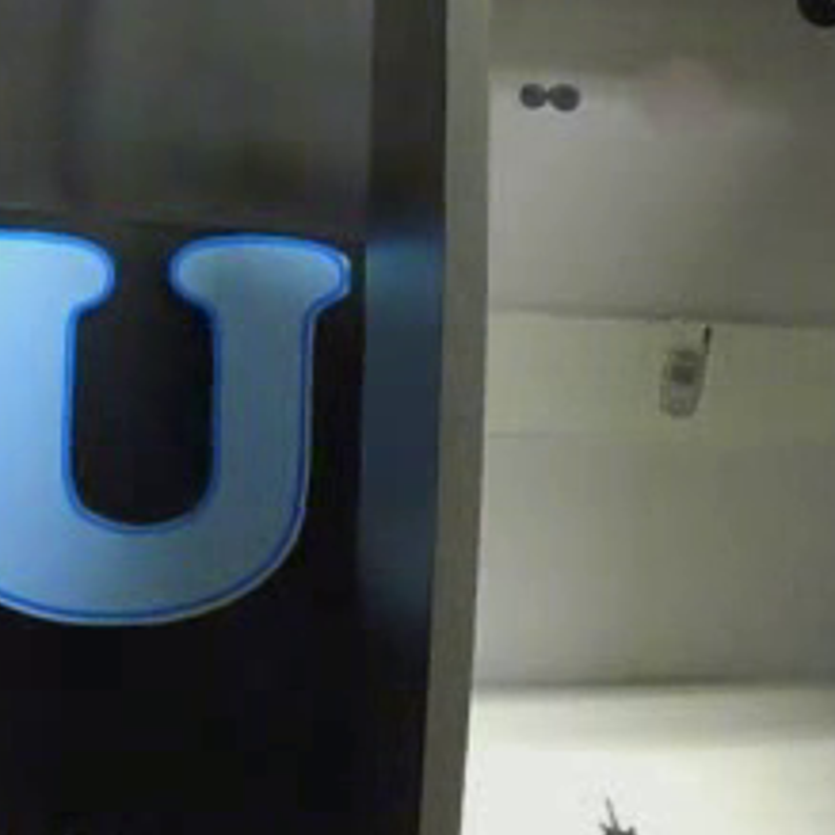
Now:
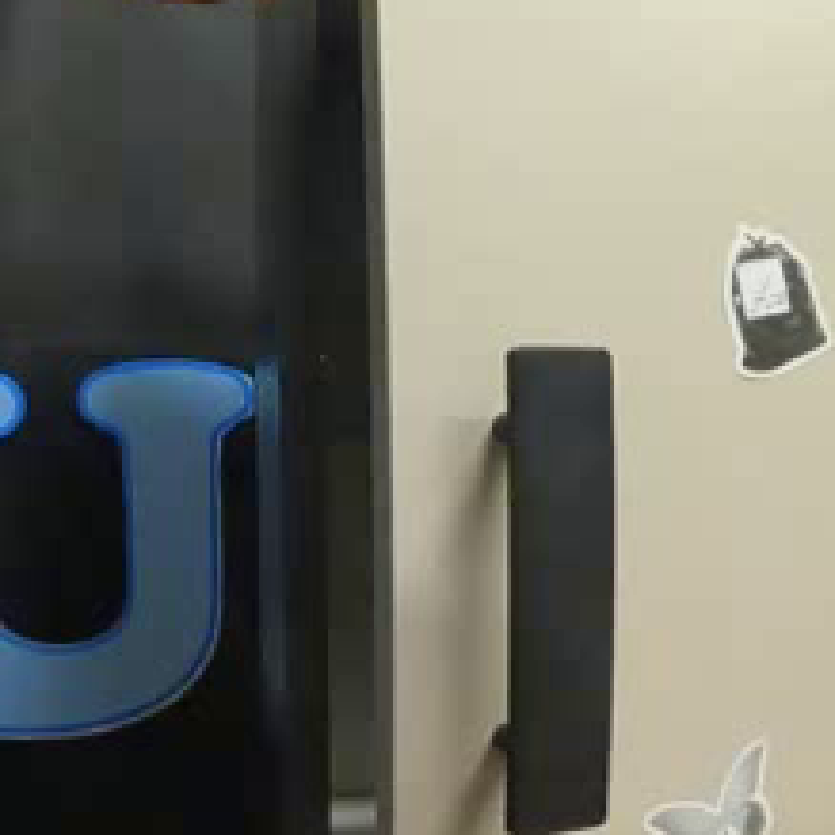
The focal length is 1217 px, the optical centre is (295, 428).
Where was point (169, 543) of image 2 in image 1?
[258, 422]
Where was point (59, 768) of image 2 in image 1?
[136, 654]
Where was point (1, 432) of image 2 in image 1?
[89, 304]
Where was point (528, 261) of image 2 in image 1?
moved
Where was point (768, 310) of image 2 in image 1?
moved
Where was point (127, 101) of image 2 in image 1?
out of view
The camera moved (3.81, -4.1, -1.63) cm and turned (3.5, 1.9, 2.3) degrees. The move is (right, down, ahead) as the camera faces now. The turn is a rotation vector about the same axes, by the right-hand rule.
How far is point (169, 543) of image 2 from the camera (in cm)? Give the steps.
Same point in image 1: (258, 422)
Lens distortion: too large to triangulate
Depth by eye ≈ 84.8 cm
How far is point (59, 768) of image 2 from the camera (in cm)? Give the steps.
Same point in image 1: (136, 654)
Lens distortion: too large to triangulate
Depth by eye ≈ 83.2 cm
